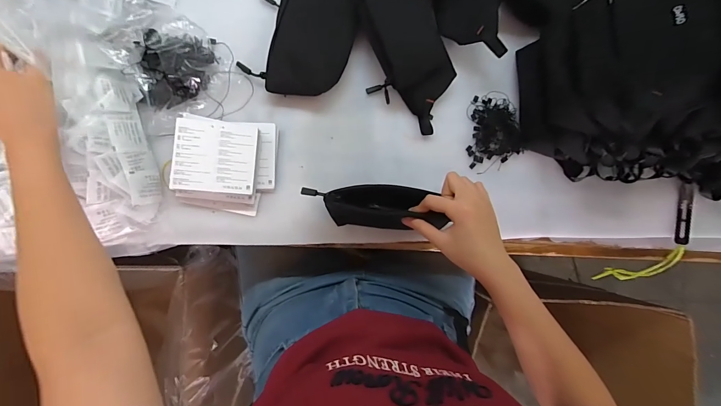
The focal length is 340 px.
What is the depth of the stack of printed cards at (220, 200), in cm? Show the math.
Edge pixels: (173, 191), (272, 191)
Actual span ≈ 13.2 cm
Span in pixels = 272 - 173 = 99 px
Depth = focal length · actual span / span in pixels = 340 · 13.2 / 99 = 45.3 cm
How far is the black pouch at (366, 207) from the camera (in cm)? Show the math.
Edge pixels: (301, 194), (439, 194)
Actual span ≈ 17.9 cm
Span in pixels = 439 - 301 = 138 px
Depth = focal length · actual span / span in pixels = 340 · 17.9 / 138 = 44.1 cm
